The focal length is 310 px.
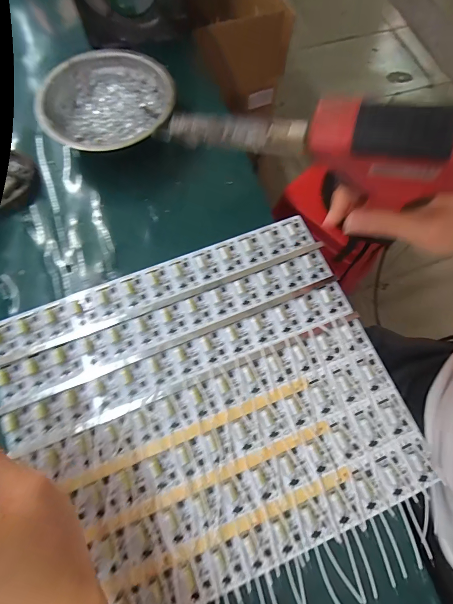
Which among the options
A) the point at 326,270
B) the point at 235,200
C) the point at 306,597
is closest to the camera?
the point at 306,597

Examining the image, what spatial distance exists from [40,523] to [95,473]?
0.08 meters

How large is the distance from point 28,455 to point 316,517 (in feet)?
0.70

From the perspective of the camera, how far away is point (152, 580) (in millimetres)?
209

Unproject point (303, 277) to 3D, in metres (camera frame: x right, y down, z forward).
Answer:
(0.070, -0.023, 0.282)

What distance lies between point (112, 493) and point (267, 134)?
260 millimetres

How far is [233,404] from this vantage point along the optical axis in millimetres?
245

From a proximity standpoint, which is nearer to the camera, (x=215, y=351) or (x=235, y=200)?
(x=215, y=351)

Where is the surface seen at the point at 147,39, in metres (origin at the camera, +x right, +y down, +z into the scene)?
(-0.097, -0.321, 0.382)

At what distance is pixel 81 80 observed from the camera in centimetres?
32.9

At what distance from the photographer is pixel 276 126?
6.84 inches

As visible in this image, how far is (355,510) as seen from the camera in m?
0.22

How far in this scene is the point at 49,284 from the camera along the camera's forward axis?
277 mm

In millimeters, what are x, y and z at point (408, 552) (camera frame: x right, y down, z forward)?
(127, 175, 218)

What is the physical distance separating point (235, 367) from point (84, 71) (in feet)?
1.13

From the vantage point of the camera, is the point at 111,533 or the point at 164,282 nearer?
the point at 111,533

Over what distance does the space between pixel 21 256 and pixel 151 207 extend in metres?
0.13

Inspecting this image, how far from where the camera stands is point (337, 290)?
279mm

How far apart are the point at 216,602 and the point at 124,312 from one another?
21.5 centimetres

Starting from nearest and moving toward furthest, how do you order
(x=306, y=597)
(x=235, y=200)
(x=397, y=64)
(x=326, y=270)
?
(x=306, y=597) < (x=326, y=270) < (x=235, y=200) < (x=397, y=64)

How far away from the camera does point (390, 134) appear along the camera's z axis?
0.489 feet

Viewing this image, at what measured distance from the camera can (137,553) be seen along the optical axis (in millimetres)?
214
